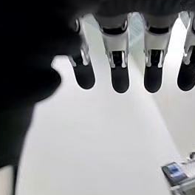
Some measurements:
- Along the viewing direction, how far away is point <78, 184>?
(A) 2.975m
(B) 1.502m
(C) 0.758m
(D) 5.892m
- (C)
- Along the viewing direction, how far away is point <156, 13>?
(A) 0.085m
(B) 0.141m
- (A)
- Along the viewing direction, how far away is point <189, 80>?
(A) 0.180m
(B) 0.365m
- (A)
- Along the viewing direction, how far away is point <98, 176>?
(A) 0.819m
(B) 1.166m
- (A)
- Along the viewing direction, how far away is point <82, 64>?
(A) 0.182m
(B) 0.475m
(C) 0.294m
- (A)
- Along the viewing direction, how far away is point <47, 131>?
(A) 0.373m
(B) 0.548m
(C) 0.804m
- (C)
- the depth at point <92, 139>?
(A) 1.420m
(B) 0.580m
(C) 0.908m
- (C)
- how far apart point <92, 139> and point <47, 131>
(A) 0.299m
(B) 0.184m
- (B)
